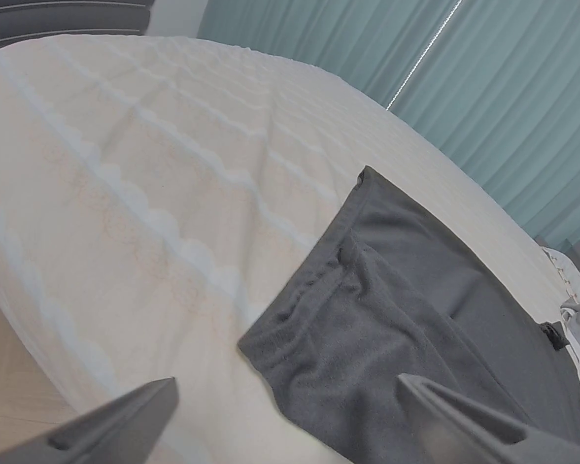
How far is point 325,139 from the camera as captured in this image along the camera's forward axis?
360 mm

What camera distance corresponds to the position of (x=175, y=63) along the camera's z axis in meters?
0.34

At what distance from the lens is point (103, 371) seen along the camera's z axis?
0.08 metres

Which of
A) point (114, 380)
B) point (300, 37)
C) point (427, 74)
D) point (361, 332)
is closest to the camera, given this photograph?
point (114, 380)

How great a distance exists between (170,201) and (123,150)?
64 mm

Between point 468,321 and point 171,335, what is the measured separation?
0.26m

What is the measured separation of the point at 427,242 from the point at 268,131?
22.5 cm

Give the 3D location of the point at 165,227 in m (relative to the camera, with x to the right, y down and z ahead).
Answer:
(-0.072, -0.004, 0.138)

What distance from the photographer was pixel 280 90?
46.1 centimetres

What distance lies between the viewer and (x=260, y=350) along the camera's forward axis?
0.11 meters

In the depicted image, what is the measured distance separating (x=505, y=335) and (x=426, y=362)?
0.618ft

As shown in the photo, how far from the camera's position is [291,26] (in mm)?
1544

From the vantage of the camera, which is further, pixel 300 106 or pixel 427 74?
pixel 427 74

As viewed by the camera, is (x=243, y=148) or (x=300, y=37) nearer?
(x=243, y=148)

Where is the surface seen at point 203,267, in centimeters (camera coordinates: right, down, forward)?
(-4.6, 1.9, 13.2)

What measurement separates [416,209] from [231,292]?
0.882 ft

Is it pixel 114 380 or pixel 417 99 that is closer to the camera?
pixel 114 380

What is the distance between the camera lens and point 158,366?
9.3cm

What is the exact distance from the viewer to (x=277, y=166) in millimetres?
244

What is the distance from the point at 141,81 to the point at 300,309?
0.31m

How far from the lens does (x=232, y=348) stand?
0.359ft

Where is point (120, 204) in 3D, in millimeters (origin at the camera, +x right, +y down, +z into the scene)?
(-99, -18, 134)

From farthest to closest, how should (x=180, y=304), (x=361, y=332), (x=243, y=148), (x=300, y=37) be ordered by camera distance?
1. (x=300, y=37)
2. (x=243, y=148)
3. (x=361, y=332)
4. (x=180, y=304)
